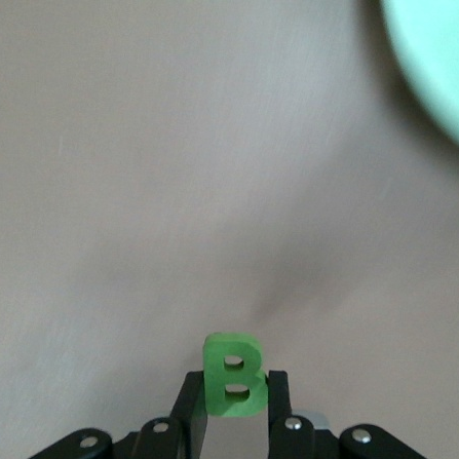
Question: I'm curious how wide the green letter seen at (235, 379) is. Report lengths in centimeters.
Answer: 2.2

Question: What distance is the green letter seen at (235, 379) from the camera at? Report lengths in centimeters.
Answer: 15.2

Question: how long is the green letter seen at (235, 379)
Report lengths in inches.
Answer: 1.3

